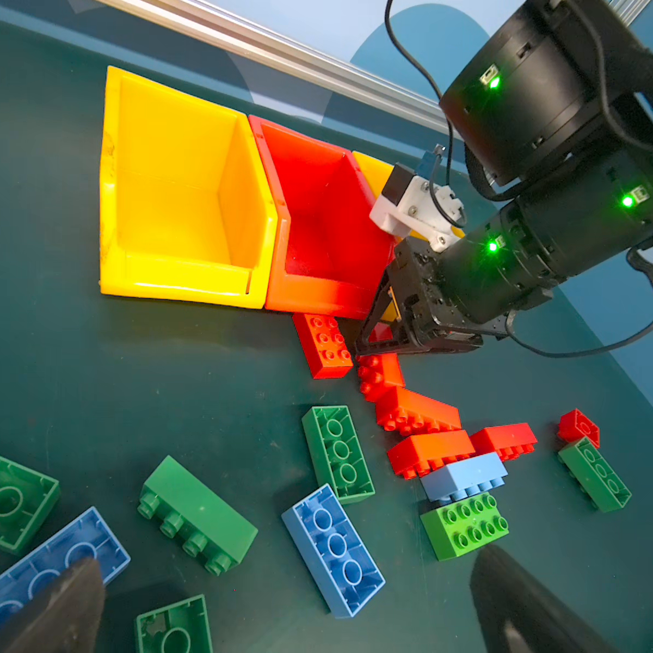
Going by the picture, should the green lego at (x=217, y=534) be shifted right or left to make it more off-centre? left
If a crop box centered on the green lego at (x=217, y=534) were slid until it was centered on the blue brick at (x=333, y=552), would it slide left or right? right
